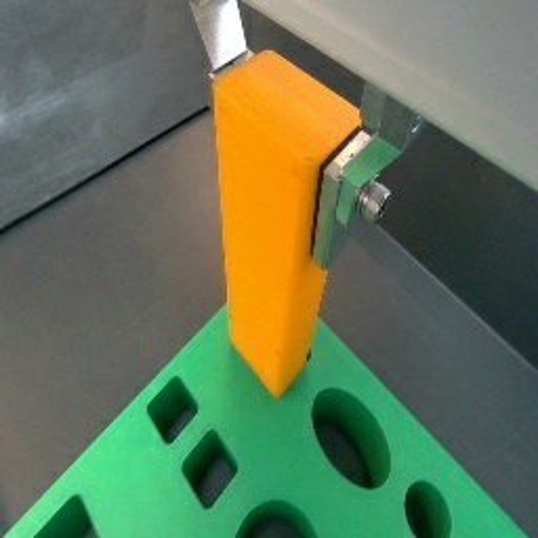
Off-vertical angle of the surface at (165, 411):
3 degrees
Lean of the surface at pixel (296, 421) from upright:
89 degrees
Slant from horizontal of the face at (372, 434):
86 degrees
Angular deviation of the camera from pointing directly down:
37 degrees
